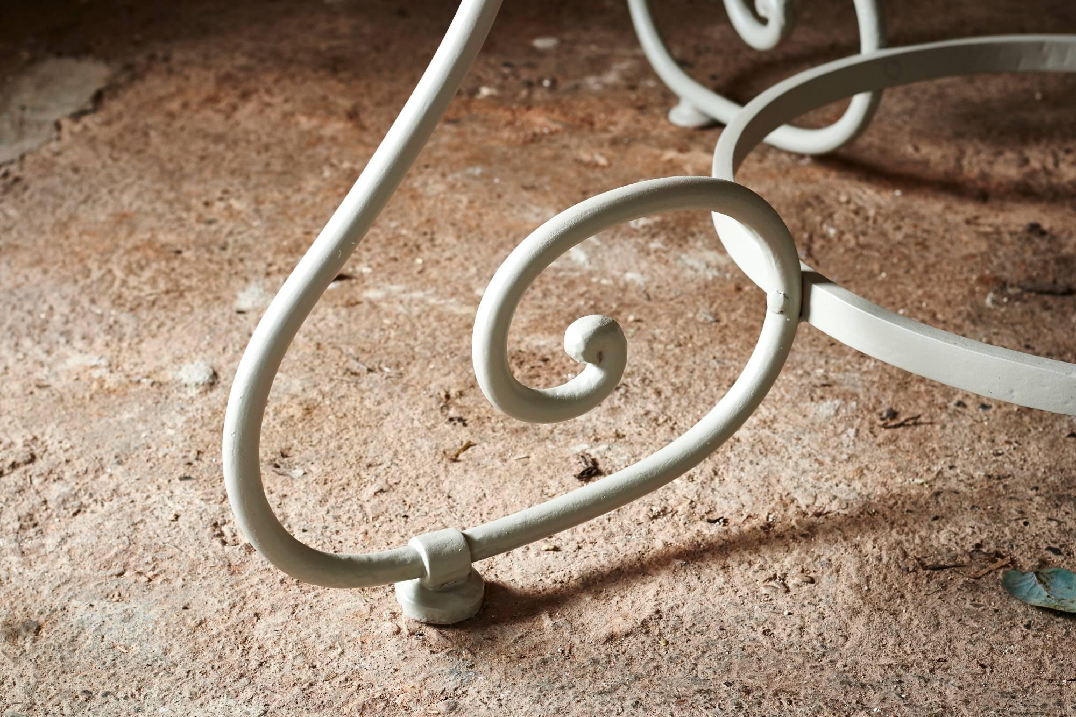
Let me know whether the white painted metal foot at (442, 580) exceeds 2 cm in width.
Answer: yes
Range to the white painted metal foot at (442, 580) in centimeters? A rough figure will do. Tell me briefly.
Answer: It's about 62 cm away.
